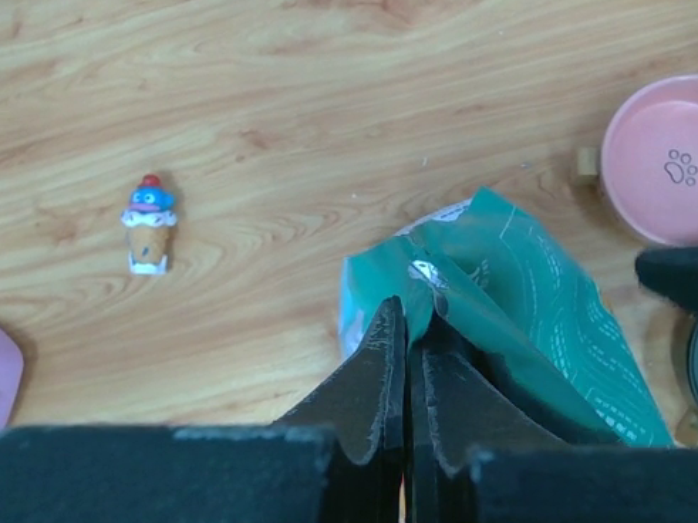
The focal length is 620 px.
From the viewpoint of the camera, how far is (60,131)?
56.0 cm

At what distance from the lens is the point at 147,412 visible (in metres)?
0.529

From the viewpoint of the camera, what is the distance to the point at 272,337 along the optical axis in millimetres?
514

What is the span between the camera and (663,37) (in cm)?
46.9

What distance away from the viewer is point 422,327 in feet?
0.397

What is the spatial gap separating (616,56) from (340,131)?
235 mm

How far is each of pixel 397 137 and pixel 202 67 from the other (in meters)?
0.181

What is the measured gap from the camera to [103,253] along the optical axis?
1.790 feet

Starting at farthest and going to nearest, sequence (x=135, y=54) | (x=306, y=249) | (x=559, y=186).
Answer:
1. (x=135, y=54)
2. (x=306, y=249)
3. (x=559, y=186)

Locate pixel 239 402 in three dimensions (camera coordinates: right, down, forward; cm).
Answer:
(-8.7, 11.5, 51.5)

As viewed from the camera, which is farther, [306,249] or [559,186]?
[306,249]

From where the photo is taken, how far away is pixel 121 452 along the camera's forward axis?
0.116 feet

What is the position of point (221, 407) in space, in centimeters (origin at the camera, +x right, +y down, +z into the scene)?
(-10.2, 11.8, 51.8)

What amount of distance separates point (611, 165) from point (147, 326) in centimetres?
39.7

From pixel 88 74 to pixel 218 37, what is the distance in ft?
0.394

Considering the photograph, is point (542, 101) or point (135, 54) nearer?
point (542, 101)

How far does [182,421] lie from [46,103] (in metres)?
0.303

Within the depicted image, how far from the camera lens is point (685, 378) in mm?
446

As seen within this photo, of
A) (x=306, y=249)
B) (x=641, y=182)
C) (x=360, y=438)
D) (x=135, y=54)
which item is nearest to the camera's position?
(x=360, y=438)

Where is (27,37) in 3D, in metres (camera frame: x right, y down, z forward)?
(-0.285, -0.201, 0.572)

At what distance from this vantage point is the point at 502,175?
48.7 cm

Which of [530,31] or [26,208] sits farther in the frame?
[26,208]

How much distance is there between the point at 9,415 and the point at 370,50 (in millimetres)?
425
